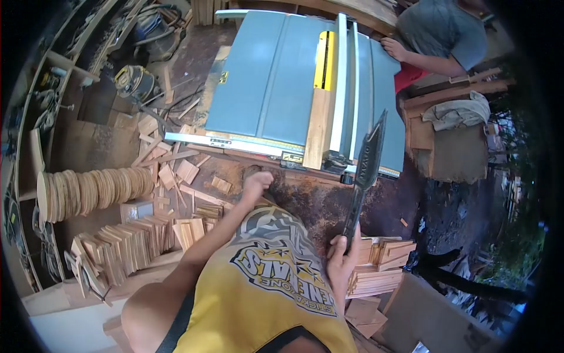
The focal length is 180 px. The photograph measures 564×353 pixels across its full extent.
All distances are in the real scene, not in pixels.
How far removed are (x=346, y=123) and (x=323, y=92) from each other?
0.12 m

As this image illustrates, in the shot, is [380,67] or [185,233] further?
[185,233]

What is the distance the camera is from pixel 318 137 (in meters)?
0.49

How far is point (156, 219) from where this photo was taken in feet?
3.74

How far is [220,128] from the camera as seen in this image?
1.653ft

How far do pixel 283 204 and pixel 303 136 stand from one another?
913mm

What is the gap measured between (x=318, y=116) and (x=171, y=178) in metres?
1.28

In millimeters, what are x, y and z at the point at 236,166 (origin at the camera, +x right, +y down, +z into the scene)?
(-289, -147, 1358)

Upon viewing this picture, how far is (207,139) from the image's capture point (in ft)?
1.67

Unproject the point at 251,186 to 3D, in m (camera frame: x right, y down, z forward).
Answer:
(-0.065, 0.002, 0.506)

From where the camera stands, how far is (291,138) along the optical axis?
1.687 feet

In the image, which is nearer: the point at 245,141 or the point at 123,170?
the point at 245,141

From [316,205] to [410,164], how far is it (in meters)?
1.03

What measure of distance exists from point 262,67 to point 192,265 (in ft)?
1.94

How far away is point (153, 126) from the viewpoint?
1.22 meters

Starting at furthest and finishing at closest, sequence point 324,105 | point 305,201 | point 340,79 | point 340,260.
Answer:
point 305,201, point 324,105, point 340,79, point 340,260

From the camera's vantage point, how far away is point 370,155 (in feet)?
0.92

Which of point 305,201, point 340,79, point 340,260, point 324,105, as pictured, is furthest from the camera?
point 305,201

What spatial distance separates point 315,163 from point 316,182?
926 millimetres

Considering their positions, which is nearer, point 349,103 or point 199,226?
point 349,103

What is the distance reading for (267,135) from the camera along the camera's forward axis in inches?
20.13

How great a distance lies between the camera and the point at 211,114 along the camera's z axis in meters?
0.50

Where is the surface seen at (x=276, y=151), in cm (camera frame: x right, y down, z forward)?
(0.6, -9.9, 52.3)
